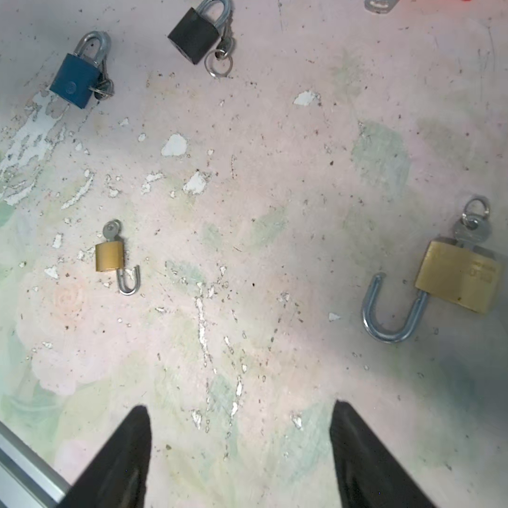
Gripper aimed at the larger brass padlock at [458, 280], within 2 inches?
no
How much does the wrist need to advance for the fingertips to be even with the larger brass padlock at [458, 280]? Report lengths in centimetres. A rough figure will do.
8 centimetres more.
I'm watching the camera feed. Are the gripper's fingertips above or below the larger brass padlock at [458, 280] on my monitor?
The gripper's fingertips appear below the larger brass padlock at [458, 280] in the photo.
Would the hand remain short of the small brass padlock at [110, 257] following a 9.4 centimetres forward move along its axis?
yes
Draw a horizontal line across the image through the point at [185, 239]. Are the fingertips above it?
No.
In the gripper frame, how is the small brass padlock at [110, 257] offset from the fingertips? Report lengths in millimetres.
The gripper should go 92 millimetres to the left, 32 millimetres down and 147 millimetres forward.
